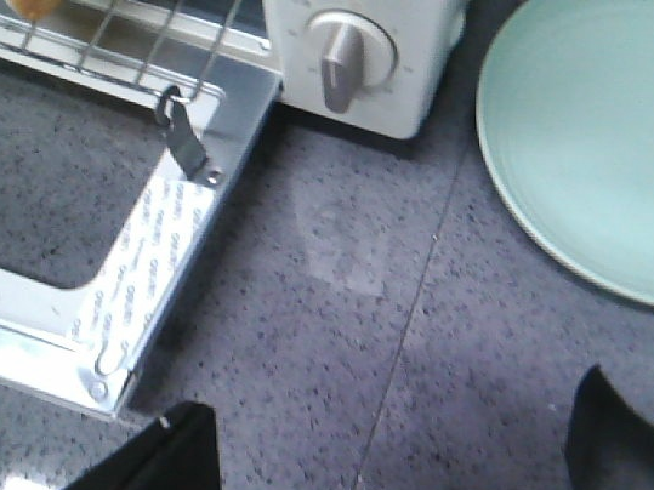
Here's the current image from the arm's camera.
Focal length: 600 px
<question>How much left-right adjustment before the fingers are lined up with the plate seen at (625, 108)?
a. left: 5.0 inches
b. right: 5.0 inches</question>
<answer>b</answer>
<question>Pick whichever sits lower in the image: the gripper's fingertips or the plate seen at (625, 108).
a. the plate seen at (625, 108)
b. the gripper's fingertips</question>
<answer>b</answer>
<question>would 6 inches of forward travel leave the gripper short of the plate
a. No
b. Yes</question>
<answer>b</answer>
